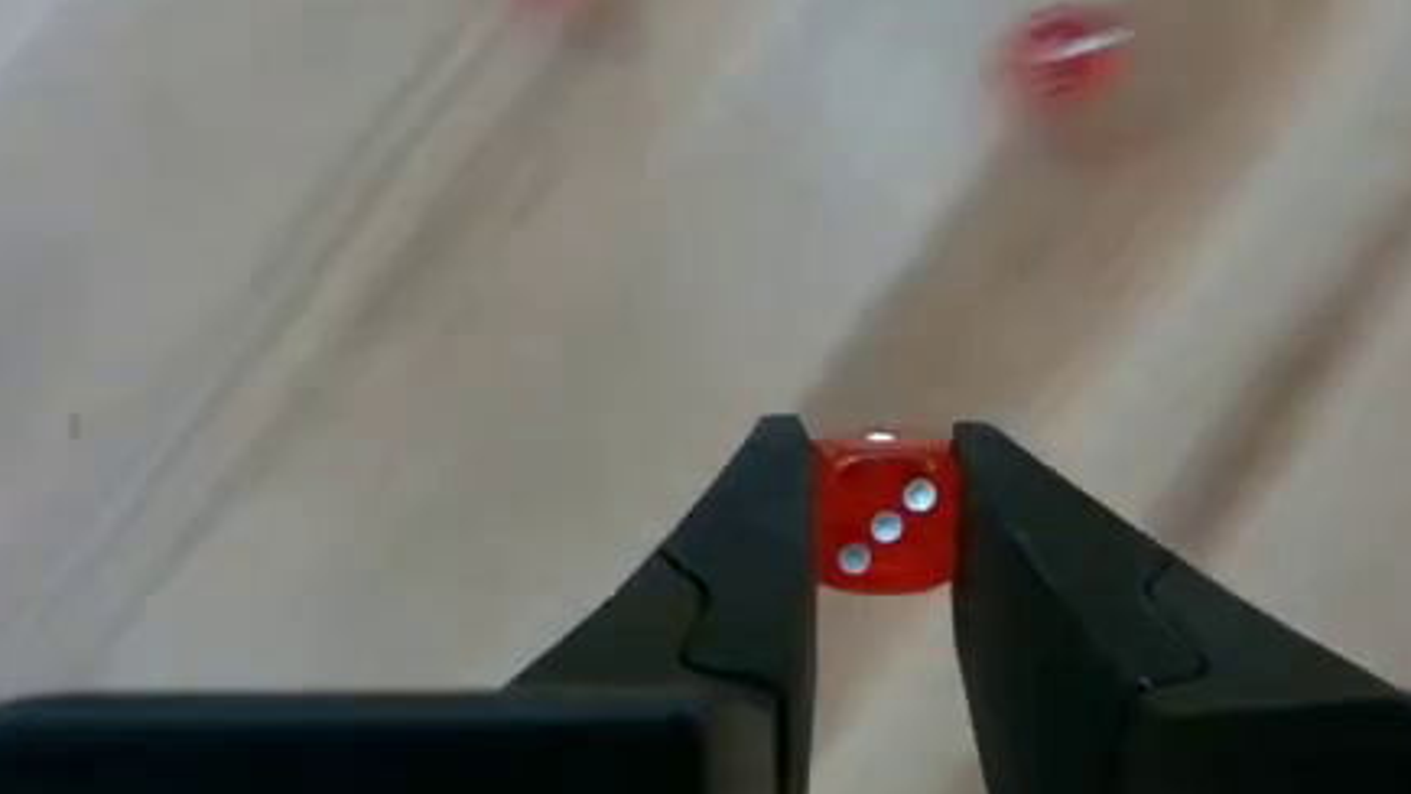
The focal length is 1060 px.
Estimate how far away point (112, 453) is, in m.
0.165
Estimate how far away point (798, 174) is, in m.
0.187
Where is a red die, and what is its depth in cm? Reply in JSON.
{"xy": [889, 479], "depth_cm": 9.8}
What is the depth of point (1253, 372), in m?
0.209
